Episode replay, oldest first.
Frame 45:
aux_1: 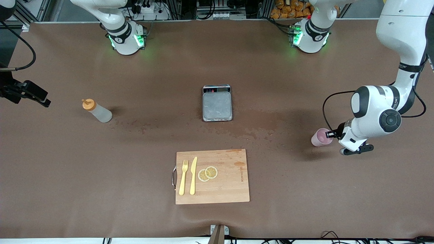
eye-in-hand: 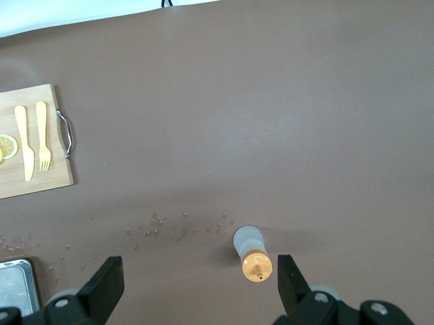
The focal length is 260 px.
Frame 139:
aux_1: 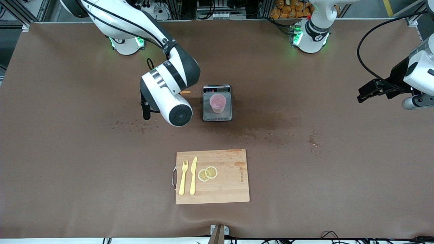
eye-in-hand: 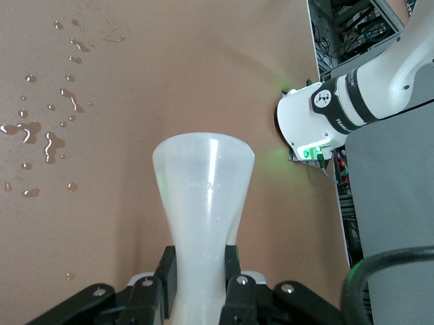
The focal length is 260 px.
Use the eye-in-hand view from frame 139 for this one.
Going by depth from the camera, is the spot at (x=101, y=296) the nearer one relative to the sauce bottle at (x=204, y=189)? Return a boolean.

true

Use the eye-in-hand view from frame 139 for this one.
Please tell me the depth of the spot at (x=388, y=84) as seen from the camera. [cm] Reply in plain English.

Approximately 44.5 cm.

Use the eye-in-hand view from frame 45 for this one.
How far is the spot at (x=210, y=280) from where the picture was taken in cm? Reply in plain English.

Maybe 62.4 cm.

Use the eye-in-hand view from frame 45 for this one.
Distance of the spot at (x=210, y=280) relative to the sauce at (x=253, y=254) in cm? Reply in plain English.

Around 21.6 cm.

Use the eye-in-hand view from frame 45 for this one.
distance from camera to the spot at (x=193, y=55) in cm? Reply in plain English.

Maybe 60.8 cm.

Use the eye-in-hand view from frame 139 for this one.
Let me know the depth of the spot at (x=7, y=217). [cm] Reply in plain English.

I'd say 26.9 cm.

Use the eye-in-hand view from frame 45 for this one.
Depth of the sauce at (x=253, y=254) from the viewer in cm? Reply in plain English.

Depth: 46.2 cm.

